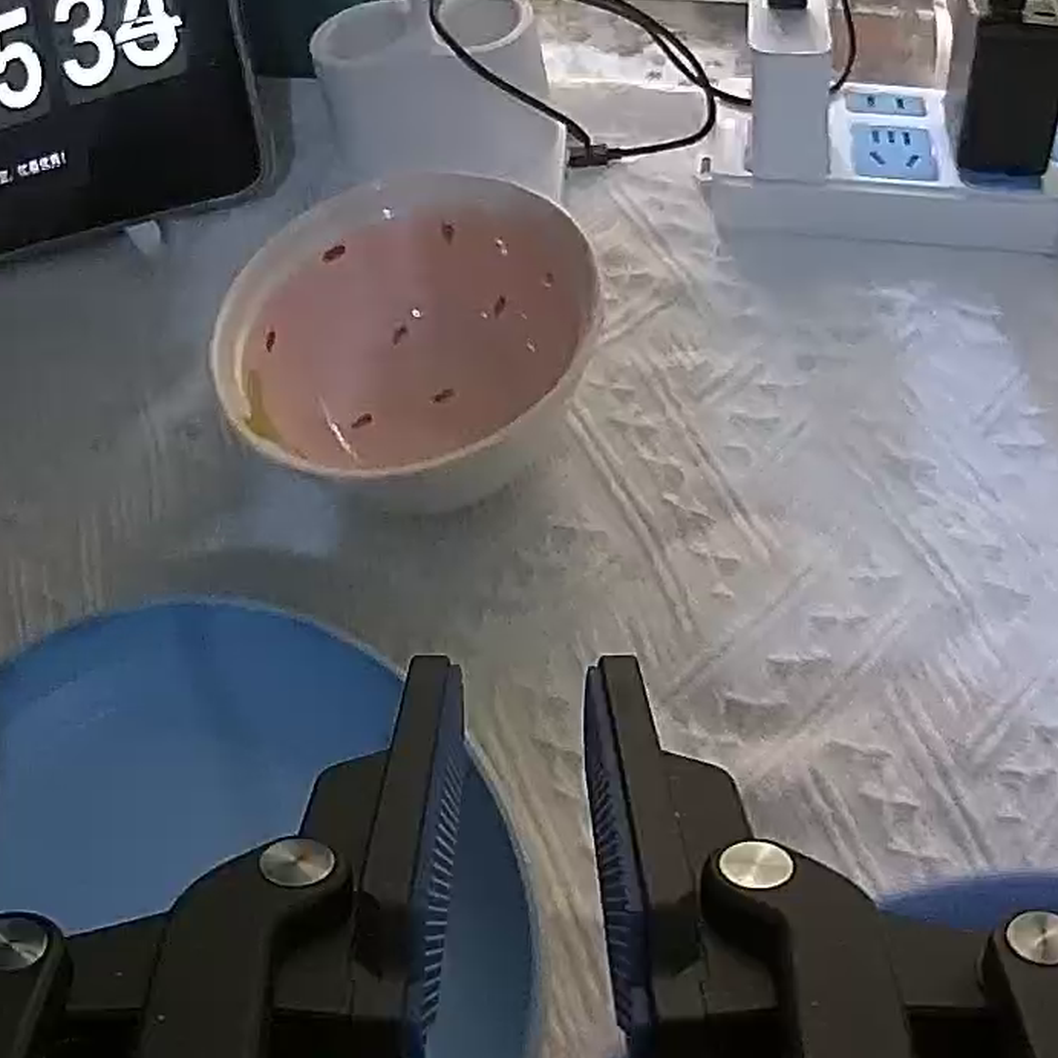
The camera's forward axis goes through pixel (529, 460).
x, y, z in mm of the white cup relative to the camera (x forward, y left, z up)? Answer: (344, 42, 125)
